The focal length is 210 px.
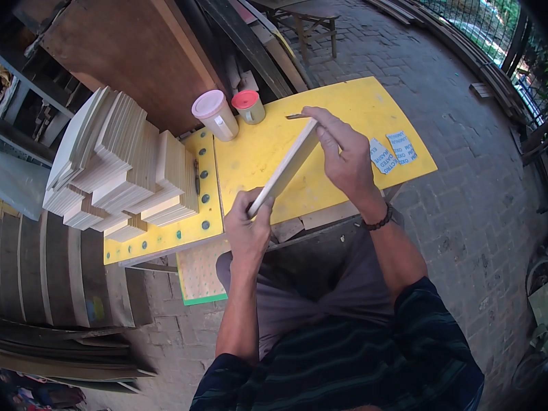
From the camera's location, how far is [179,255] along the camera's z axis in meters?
0.94

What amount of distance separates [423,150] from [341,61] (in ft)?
4.28

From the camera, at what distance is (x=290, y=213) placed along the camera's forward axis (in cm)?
50.7

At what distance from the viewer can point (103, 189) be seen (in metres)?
0.34

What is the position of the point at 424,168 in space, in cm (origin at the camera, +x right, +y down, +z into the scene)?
(39.5, -9.8, 44.5)

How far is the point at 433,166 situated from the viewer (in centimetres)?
43.7

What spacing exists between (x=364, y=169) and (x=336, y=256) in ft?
2.67

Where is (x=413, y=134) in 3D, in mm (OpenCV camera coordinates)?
(399, -202, 479)

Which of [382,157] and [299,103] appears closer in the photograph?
[382,157]

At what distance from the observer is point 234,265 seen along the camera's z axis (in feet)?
1.09

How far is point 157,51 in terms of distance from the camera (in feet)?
1.11

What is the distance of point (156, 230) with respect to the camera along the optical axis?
596mm

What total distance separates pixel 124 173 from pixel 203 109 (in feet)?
0.91

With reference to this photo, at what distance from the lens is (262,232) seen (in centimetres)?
31.9

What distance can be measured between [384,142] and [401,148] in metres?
0.05

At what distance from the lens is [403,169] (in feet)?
1.51

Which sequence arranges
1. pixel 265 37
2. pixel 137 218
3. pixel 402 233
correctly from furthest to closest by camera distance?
pixel 137 218
pixel 265 37
pixel 402 233

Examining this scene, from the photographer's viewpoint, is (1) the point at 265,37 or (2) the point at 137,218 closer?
(1) the point at 265,37

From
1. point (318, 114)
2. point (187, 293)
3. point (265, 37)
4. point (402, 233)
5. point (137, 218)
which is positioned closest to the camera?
point (318, 114)

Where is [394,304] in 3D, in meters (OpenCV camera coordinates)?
(0.233, 0.190, 0.325)

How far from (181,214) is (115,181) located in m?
0.23

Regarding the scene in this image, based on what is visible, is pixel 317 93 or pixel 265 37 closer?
pixel 265 37

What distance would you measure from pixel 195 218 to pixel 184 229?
48 millimetres
